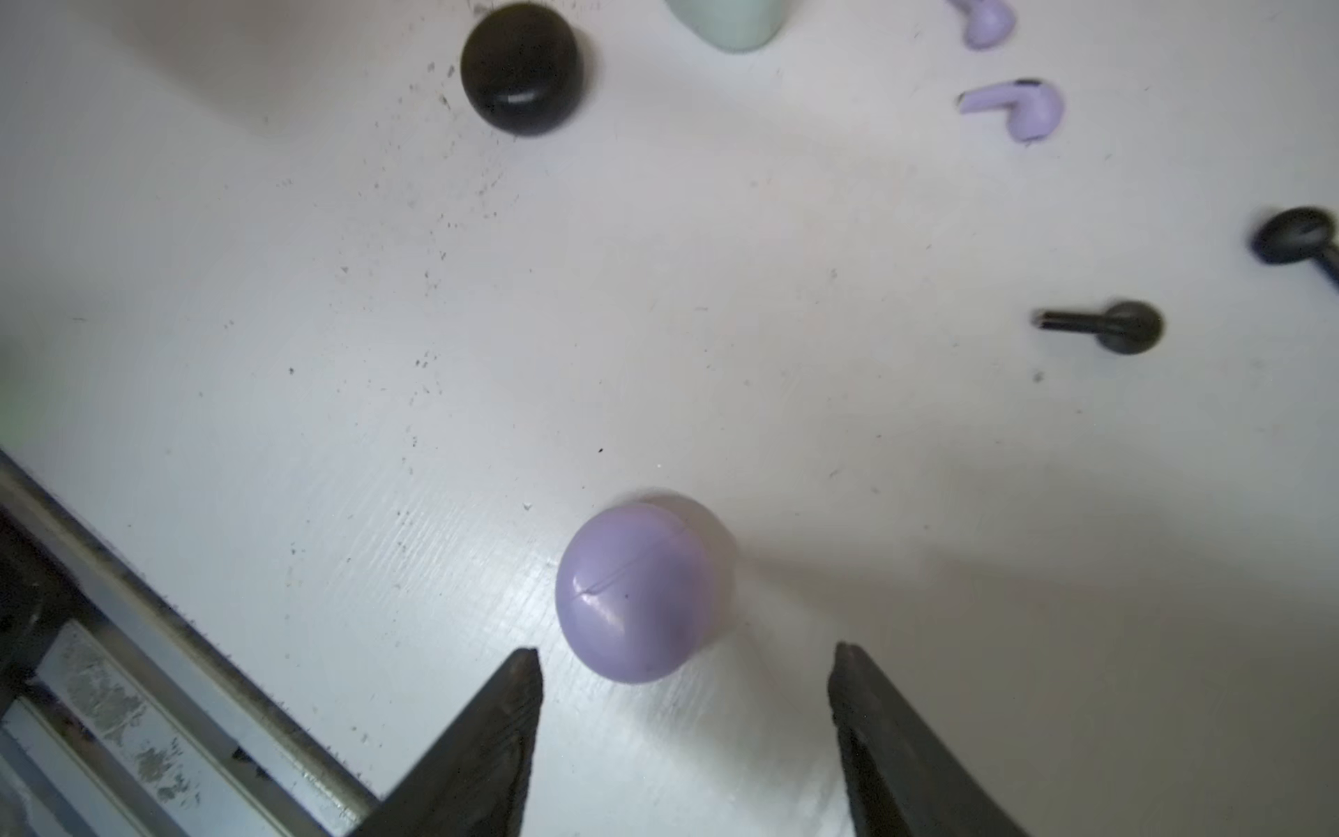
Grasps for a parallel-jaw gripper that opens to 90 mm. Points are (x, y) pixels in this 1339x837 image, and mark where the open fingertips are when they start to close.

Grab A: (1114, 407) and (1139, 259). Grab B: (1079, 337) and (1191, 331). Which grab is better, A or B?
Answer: A

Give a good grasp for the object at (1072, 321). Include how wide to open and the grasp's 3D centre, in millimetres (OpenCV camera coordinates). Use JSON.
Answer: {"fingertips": [[1101, 377], [1128, 278]], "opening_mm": 34, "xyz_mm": [139, -24, 153]}

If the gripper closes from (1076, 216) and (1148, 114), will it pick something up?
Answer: No

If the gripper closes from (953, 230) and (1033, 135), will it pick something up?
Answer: No

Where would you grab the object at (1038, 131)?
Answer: [[987, 152], [1024, 76]]

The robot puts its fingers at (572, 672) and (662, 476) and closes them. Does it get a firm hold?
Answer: Yes

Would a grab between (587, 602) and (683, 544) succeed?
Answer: No

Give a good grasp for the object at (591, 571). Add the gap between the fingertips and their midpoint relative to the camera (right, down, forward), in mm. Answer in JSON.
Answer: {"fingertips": [[585, 487], [702, 694]], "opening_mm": 71, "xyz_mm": [-15, 55, 153]}

